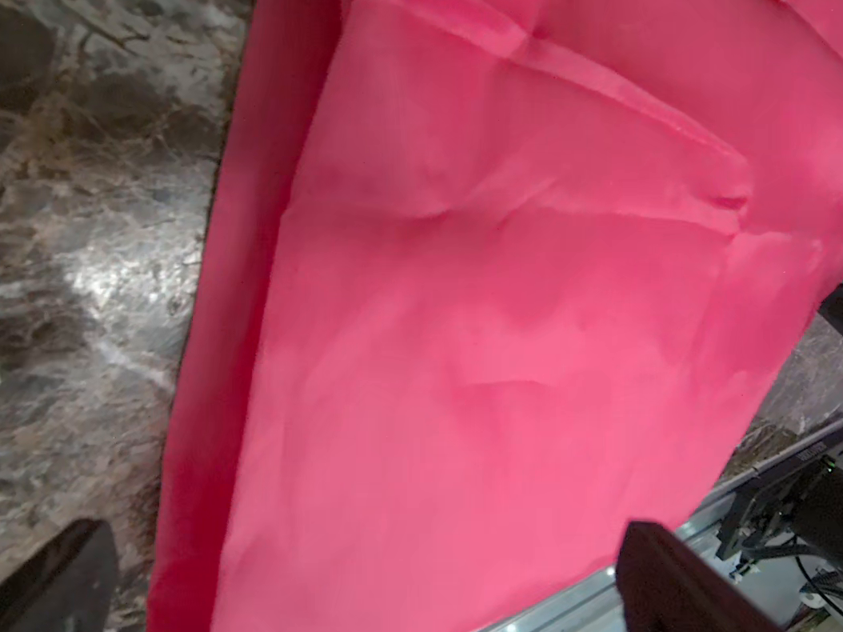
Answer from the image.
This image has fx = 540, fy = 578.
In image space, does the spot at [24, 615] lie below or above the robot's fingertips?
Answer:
below
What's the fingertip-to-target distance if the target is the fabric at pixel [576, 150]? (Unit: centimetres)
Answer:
9.5
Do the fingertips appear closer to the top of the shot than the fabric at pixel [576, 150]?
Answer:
no
